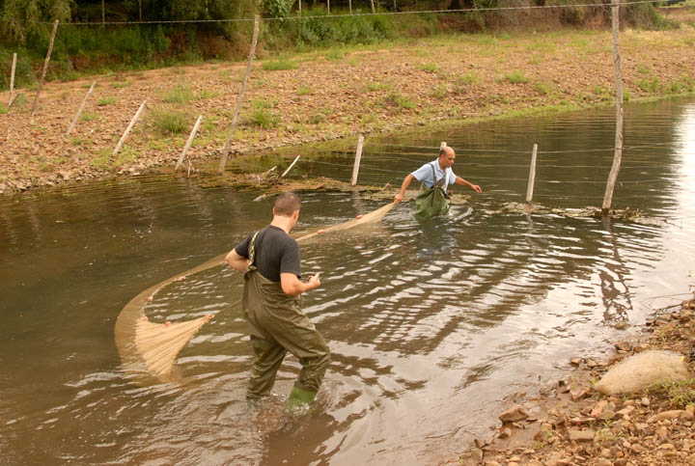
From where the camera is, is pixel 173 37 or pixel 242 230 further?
pixel 173 37

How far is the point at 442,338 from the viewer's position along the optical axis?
6.58m

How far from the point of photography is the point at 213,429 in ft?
16.3

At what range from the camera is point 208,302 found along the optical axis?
7812mm

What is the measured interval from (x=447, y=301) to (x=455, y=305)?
0.15 meters

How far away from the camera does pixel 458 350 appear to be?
20.6 ft

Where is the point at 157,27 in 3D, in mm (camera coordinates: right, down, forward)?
(-9819, -10644, 32562)

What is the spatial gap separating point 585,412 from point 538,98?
25.8m

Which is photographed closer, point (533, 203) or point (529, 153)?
point (533, 203)

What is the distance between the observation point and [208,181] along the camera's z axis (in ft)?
52.1

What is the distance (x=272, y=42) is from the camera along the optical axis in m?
35.8

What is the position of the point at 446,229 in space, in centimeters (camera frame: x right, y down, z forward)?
(174, -7, 1106)

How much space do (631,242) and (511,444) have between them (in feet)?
20.7

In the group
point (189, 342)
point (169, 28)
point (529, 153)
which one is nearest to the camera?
point (189, 342)

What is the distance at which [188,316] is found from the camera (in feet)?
24.1

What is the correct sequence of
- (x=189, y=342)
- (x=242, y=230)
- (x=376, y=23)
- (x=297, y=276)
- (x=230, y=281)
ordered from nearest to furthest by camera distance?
1. (x=297, y=276)
2. (x=189, y=342)
3. (x=230, y=281)
4. (x=242, y=230)
5. (x=376, y=23)

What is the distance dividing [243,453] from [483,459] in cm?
173

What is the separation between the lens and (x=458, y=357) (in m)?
6.14

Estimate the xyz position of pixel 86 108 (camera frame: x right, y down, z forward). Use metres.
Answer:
(-9.46, -4.51, 22.78)

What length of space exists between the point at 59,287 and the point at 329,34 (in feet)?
107

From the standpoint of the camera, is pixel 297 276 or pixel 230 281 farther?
pixel 230 281

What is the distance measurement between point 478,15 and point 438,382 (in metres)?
41.4

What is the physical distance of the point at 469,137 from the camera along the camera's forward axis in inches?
845
